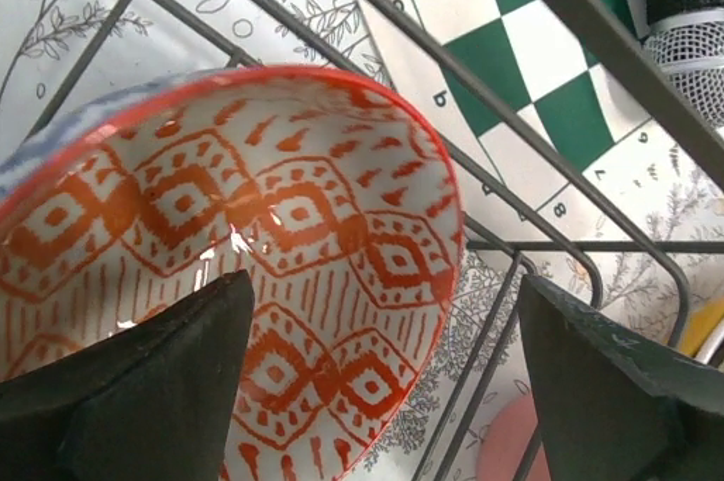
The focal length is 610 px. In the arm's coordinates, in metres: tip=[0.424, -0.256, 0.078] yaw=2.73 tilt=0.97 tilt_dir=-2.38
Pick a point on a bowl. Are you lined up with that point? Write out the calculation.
Bowl: at (268, 170)
Spot straight below the gripper: (376, 286)
Error right in the image ≈ -0.025 m
Error up in the image ≈ 0.028 m
Image right, in the arm's axes = (cos(yaw), sin(yaw)) = (cos(2.73), sin(2.73)) = (-0.916, 0.400)
Image up, in the arm's axes = (-sin(yaw), cos(yaw)) = (-0.400, -0.916)
Move = error right * image right + error up * image up = -0.025 * (-0.916, 0.400) + 0.028 * (-0.400, -0.916) = (0.012, -0.036) m
New position = tip + move = (0.424, -0.256) + (0.012, -0.036) = (0.436, -0.292) m
Distance to move = sqrt(0.012^2 + (-0.036)^2) = 0.038 m
Lined up (within 0.02 m)? 0.038 >= 0.02, so no
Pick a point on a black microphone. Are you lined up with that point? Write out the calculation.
Black microphone: at (703, 42)
Spot straight below the gripper: (376, 286)
Error right in the image ≈ 0.158 m
Error up in the image ≈ 0.086 m
Image right, in the arm's axes = (cos(yaw), sin(yaw)) = (cos(2.73), sin(2.73)) = (-0.916, 0.400)
Image up, in the arm's axes = (-sin(yaw), cos(yaw)) = (-0.400, -0.916)
Move = error right * image right + error up * image up = 0.158 * (-0.916, 0.400) + 0.086 * (-0.400, -0.916) = (-0.179, -0.016) m
New position = tip + move = (0.424, -0.256) + (-0.179, -0.016) = (0.245, -0.272) m
Distance to move = sqrt((-0.179)^2 + (-0.016)^2) = 0.180 m
Lined up (within 0.02 m)? 0.180 >= 0.02, so no
